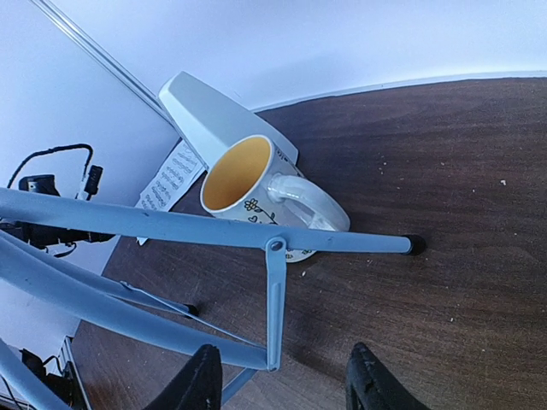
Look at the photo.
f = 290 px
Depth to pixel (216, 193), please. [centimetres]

Approximately 28.4 centimetres

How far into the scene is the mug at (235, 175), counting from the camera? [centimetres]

Approximately 29.9 centimetres

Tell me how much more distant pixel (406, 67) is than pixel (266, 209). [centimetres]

Approximately 11.8 centimetres

